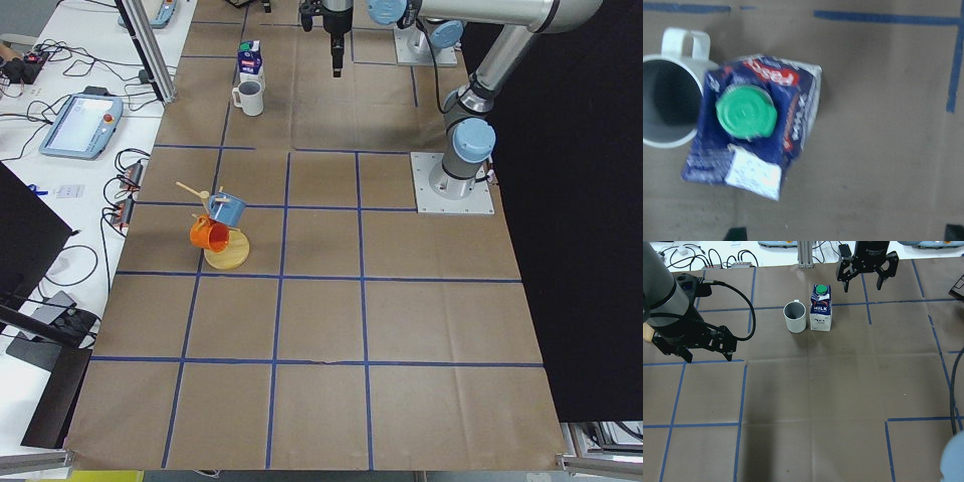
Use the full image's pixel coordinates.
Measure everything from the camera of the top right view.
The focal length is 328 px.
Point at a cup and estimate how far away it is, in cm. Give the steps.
Pixel: (655, 101)
Endpoints: (645, 143), (679, 29)
Size in pixels = sqrt((679 - 645)^2 + (143 - 29)^2) = 119 px
Real size ≈ 12.2 cm
Depth = focal length * real size / size in pixels = 328 * 12.2 / 119 = 33.6 cm
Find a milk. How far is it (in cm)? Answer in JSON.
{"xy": [755, 123], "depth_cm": 22.7}
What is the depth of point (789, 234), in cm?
45.0
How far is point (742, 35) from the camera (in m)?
0.392
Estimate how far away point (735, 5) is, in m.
0.385
